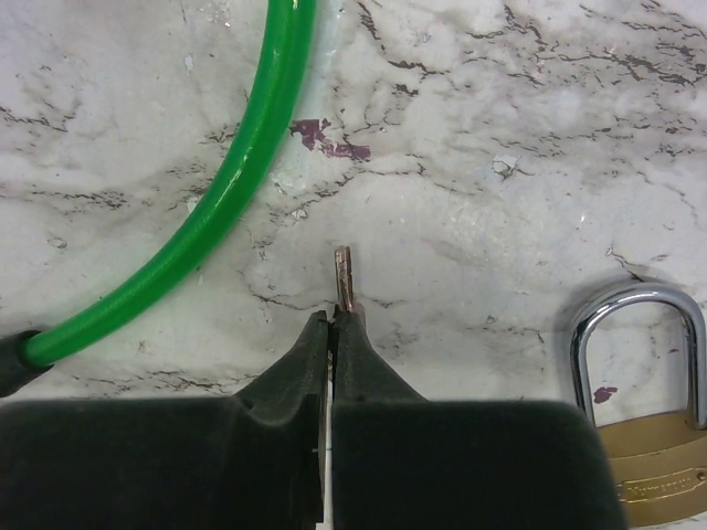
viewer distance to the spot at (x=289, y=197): 14 cm
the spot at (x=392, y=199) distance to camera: 14 cm
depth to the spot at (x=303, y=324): 16 cm
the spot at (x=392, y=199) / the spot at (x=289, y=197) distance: 3 cm
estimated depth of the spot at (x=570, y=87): 12 cm
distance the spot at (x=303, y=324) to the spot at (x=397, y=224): 5 cm
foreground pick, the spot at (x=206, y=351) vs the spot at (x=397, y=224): the spot at (x=397, y=224)
